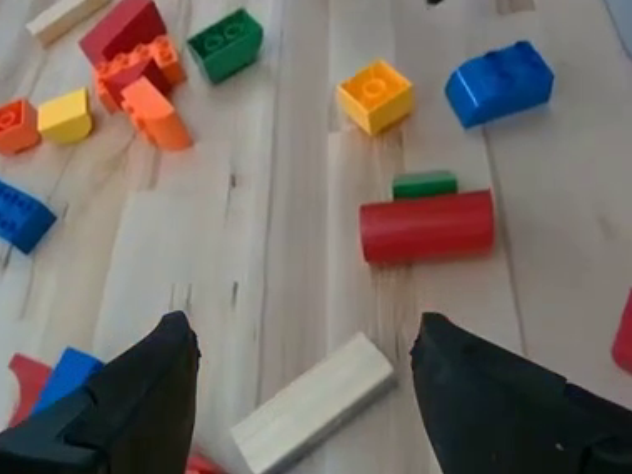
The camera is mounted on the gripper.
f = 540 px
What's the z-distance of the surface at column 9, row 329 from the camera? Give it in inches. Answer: 12.0 in
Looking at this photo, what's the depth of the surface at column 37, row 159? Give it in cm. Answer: 38.1 cm
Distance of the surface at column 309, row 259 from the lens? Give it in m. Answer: 0.293 m
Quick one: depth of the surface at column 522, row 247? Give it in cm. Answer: 27.5 cm
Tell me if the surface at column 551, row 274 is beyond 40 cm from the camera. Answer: No
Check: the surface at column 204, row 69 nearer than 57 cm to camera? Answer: Yes
